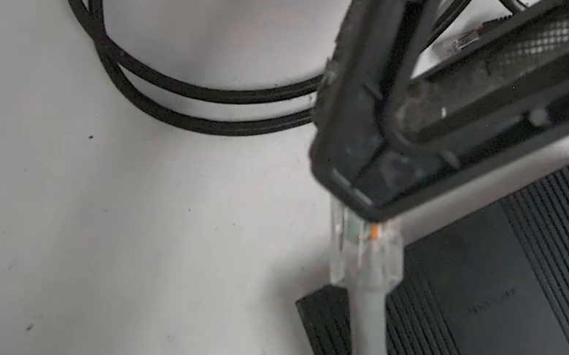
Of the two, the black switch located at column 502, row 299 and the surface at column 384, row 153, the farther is the black switch located at column 502, row 299.
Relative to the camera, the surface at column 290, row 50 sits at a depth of 24 cm.
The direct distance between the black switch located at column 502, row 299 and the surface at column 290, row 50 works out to 14 cm.
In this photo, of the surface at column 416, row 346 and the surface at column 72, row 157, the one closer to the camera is the surface at column 416, row 346.
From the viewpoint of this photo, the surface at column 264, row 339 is 23 cm away.
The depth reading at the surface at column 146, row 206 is 25 cm.
